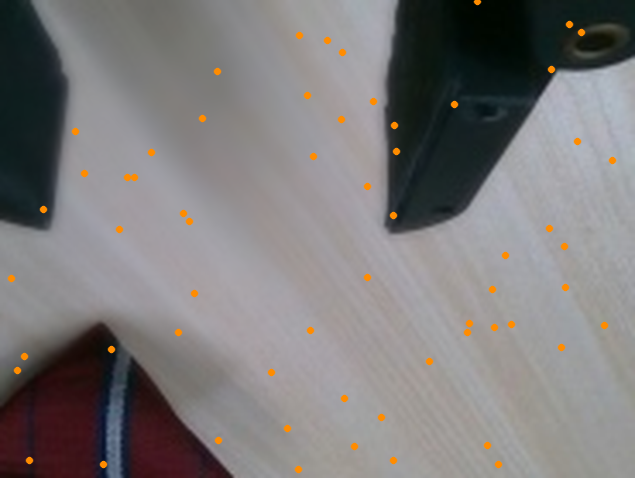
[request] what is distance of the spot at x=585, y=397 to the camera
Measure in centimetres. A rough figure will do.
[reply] around 22 centimetres
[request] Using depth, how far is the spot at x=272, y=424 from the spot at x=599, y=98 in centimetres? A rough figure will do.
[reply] around 12 centimetres
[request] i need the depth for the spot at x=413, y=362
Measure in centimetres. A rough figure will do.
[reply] around 20 centimetres
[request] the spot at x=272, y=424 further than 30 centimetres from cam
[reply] nope
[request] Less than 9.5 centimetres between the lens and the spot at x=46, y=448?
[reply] nope
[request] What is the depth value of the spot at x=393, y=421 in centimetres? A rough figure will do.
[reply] around 21 centimetres
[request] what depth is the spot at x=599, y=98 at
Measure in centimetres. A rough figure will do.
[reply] around 18 centimetres
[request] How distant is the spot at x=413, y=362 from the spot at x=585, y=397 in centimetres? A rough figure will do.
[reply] around 6 centimetres
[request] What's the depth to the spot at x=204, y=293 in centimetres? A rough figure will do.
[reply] around 18 centimetres
